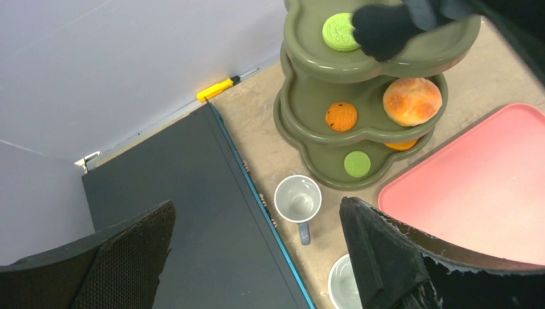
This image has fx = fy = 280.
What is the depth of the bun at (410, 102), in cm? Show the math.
Actual size ≈ 6.9 cm
Edges: (383, 104), (442, 100)
Size in the image = √((442 - 383)² + (104 - 100)²) = 59 px
Distance from the camera = focal length · actual size / size in the image = 280 · 6.9 / 59 = 32.7 cm
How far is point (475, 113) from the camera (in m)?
0.471
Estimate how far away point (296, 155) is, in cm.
50.8
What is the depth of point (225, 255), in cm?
43.6
